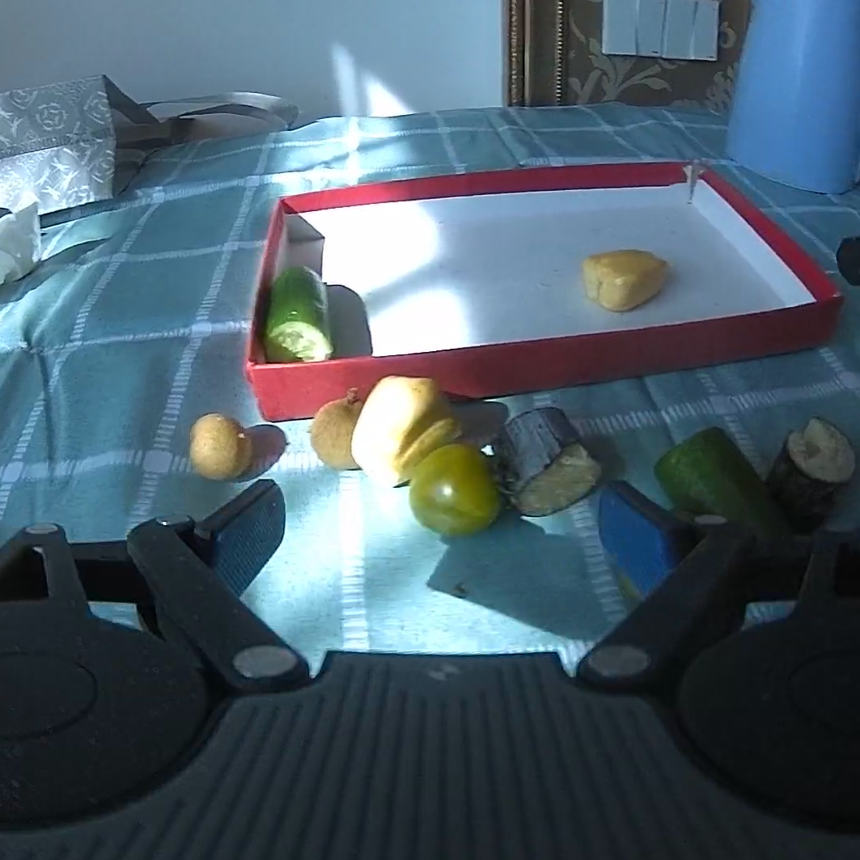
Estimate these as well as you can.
> Determine whether the patterned bag or the green tomato is closer to the camera.
The green tomato.
> Which is the more distant of the red box and the yellow chunk?
The yellow chunk.
> Can you tell whether the green tomato is broader than 7.1 centimetres?
No.
> Where along the depth axis is the blue kettle, counting from the camera, in centimetres? Round it. Say it as you would aloud.
Forty-four centimetres.
